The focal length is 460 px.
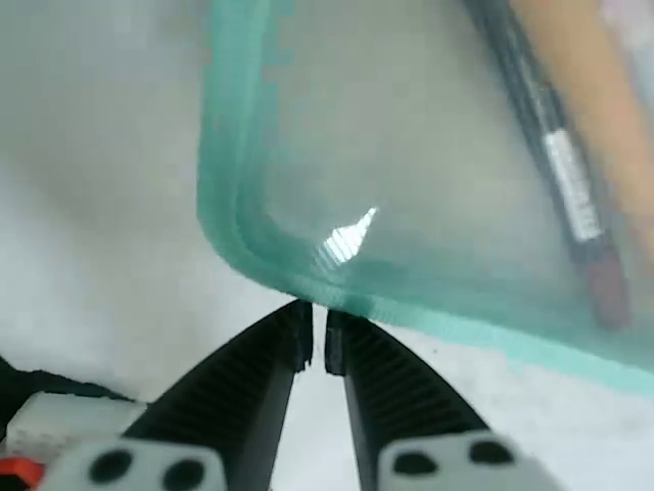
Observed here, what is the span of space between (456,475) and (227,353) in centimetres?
5.8

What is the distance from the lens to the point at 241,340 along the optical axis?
0.112 metres

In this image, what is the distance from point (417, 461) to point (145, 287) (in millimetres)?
134

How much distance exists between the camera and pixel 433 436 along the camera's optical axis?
8.0cm

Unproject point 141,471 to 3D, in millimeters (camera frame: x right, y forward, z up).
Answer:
(-29, 69, -34)

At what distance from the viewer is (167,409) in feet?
0.293

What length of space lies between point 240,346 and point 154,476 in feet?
0.140

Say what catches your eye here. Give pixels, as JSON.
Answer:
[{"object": "dark pen", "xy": [568, 174]}, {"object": "pencil", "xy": [604, 81]}, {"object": "pouch", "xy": [409, 153]}]

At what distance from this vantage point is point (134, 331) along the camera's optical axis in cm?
18.8

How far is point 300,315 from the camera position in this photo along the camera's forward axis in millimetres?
125

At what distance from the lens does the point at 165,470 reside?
7.0 centimetres

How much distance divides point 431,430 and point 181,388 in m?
0.051

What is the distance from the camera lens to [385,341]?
0.368 feet

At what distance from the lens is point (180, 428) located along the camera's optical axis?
8.5cm

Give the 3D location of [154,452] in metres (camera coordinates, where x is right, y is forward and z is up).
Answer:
(-0.028, 0.073, -0.033)
